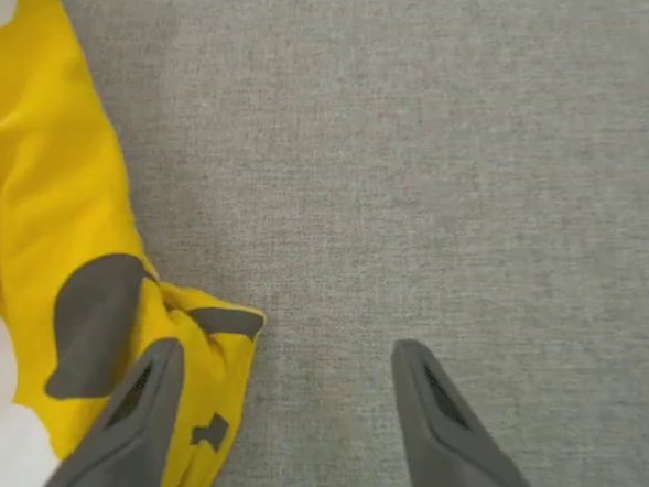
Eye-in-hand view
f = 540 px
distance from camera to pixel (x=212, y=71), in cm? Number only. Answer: 18.8
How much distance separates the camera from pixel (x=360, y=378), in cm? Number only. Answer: 14.4
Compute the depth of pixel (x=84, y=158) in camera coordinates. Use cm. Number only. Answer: 12.8
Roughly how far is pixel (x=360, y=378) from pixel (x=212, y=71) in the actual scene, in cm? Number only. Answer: 11.5
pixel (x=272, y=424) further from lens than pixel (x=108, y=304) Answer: Yes.
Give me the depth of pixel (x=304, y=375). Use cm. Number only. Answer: 14.4
